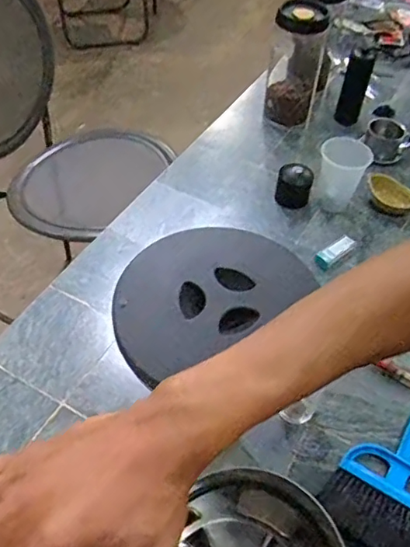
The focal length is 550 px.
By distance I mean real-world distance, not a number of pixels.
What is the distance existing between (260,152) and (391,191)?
0.271 m

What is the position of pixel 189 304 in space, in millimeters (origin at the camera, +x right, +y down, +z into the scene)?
(-15, 29, 522)

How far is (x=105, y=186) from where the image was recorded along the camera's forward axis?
1762 mm

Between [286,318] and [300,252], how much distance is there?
2.036ft

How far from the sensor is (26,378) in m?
0.764

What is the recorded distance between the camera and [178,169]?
107.9cm

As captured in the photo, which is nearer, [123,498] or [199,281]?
[123,498]

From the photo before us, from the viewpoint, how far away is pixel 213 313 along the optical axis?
20.34 inches

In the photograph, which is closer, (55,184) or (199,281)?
(199,281)

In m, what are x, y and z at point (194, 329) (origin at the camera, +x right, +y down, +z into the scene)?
(-0.010, 0.052, 0.507)

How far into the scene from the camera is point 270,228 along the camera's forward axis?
988mm

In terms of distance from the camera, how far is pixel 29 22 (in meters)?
1.343

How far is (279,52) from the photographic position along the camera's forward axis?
113.6 centimetres

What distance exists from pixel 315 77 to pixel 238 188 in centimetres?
33.5

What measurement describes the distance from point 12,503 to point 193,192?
813mm

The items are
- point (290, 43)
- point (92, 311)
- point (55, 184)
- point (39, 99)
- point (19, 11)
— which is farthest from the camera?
point (55, 184)

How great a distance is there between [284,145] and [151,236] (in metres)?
0.374

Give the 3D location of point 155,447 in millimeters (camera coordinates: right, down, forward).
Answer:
(-28, 99, 308)

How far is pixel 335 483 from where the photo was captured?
0.690 metres

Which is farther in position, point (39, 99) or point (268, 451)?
point (39, 99)

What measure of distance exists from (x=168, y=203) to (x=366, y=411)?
1.675 feet

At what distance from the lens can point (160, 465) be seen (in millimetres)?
306

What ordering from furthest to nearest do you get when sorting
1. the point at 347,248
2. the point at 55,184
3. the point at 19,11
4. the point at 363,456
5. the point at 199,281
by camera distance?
the point at 55,184, the point at 19,11, the point at 347,248, the point at 363,456, the point at 199,281
